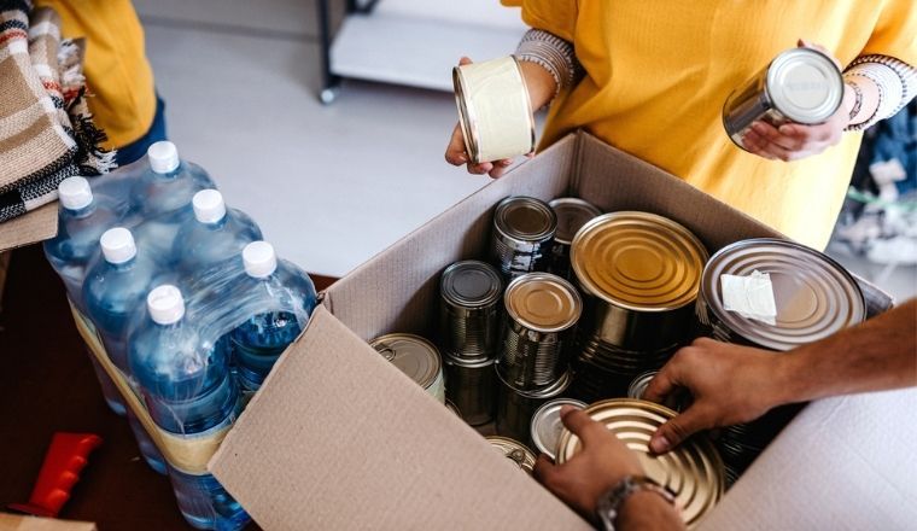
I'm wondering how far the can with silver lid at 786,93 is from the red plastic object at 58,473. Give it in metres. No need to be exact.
Roughly 0.82 metres in a straight line.
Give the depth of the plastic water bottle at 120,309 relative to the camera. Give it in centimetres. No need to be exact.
It's about 101 centimetres away.
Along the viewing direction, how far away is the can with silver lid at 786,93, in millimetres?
Around 1039 millimetres.
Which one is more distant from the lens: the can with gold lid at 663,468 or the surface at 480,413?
The surface at 480,413 sits farther back.
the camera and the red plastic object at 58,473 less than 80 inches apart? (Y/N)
Y
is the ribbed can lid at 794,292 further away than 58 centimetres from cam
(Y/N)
Y
